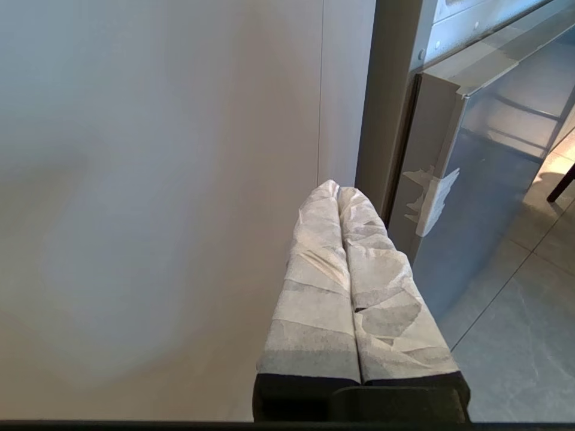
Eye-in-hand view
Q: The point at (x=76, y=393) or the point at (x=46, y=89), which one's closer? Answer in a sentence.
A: The point at (x=46, y=89) is closer.
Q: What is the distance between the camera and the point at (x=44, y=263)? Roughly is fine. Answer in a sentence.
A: That's 9 inches.
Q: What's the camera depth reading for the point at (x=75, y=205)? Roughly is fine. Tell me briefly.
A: Maybe 9 inches.
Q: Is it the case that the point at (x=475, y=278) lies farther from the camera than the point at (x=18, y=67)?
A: yes
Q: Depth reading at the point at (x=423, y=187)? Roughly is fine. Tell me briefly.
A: 17 inches.
